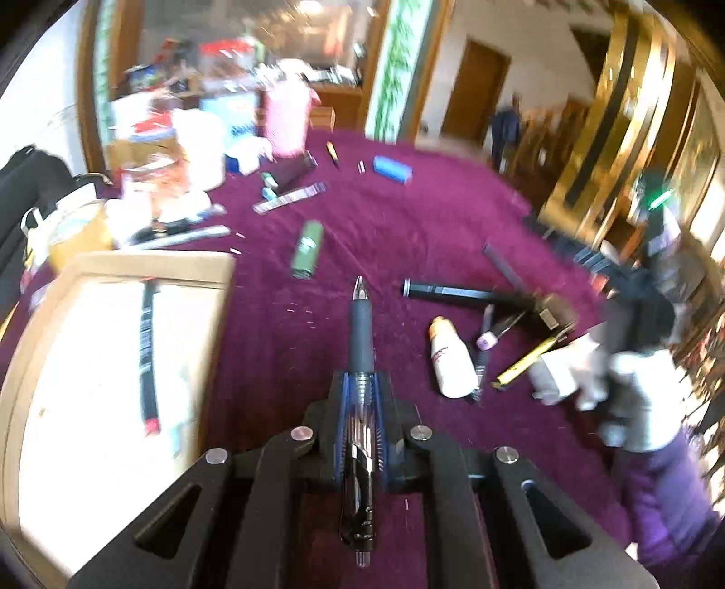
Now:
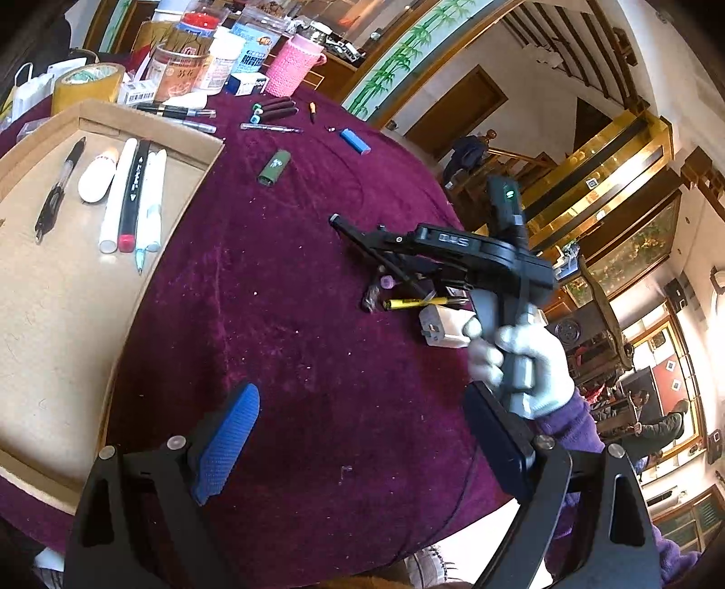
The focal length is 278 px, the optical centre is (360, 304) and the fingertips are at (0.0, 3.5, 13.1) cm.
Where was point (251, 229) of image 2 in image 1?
[301, 349]
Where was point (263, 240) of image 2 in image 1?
[320, 357]
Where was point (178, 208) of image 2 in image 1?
[204, 355]
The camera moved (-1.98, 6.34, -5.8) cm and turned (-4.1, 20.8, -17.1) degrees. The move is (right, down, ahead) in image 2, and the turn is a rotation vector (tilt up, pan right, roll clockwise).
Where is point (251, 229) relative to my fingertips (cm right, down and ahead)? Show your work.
Same point in image 1: (301, 349)
Lens distortion: too large to triangulate
Depth by eye ≈ 23.2 cm
Right of the camera ≈ -9.9 cm
Down from the camera ≈ -6.8 cm
From the fingertips = (right, down, depth) - fingertips = (-9.9, -6.8, 23.2) - (0.0, 3.5, 13.1) = (-9.9, -10.3, 10.1) cm
Would the fingertips close on that exact spot? no
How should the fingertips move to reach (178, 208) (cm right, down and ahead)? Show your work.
Same point in image 1: (204, 355)
Lens distortion: too large to triangulate
Depth by eye ≈ 18.8 cm
Right of the camera ≈ -15.4 cm
Down from the camera ≈ -8.2 cm
From the fingertips = (right, down, depth) - fingertips = (-15.4, -8.2, 18.8) - (0.0, 3.5, 13.1) = (-15.4, -11.7, 5.7) cm
Would the fingertips close on that exact spot? no
